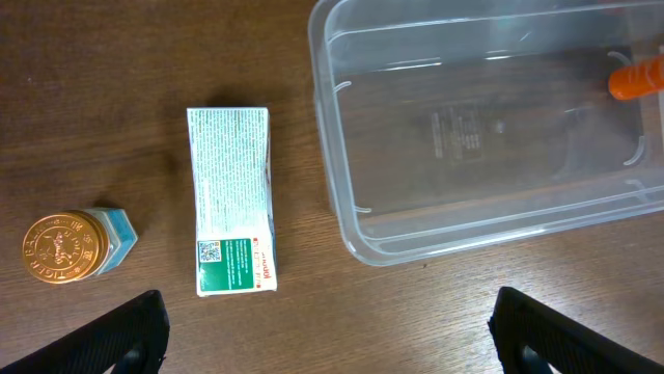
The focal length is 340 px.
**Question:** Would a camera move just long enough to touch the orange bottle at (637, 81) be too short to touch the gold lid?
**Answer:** no

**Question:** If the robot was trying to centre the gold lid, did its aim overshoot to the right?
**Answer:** yes

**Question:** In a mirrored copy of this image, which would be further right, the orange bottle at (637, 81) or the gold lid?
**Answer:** the gold lid

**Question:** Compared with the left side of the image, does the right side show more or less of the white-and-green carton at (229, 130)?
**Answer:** less

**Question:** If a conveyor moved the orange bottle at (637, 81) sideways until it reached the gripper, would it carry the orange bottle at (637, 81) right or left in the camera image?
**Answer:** left

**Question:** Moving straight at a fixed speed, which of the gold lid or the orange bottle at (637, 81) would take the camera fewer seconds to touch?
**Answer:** the gold lid

